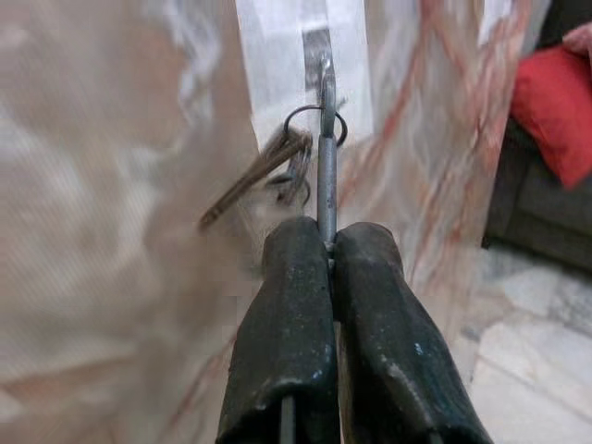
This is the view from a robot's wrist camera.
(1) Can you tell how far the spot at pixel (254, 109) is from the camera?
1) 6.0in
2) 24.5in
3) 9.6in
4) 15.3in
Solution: 1) 6.0in
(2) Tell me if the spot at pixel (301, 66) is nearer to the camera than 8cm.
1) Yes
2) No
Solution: 2) No
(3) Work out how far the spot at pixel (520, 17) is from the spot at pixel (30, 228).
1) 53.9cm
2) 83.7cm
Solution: 1) 53.9cm
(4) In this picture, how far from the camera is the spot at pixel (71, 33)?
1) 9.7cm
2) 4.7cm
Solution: 1) 9.7cm
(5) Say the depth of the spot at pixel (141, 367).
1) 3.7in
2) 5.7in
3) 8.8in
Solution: 2) 5.7in
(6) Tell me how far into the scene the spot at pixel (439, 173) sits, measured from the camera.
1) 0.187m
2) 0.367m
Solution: 2) 0.367m
